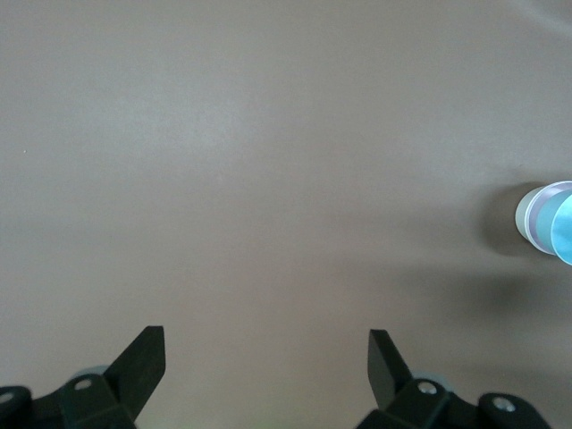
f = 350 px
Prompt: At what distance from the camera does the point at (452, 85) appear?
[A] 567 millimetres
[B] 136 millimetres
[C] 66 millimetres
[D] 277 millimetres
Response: [A] 567 millimetres

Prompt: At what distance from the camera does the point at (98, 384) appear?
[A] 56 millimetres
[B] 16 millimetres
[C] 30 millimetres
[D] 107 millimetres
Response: [D] 107 millimetres

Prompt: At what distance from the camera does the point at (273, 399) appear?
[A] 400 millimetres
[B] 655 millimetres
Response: [B] 655 millimetres

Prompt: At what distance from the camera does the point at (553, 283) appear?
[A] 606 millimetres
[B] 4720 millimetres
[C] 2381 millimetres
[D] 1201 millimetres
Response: [A] 606 millimetres

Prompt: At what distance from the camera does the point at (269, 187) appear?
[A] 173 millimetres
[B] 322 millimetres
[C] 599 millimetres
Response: [C] 599 millimetres

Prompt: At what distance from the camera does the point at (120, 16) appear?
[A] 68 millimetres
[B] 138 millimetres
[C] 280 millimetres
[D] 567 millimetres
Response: [D] 567 millimetres

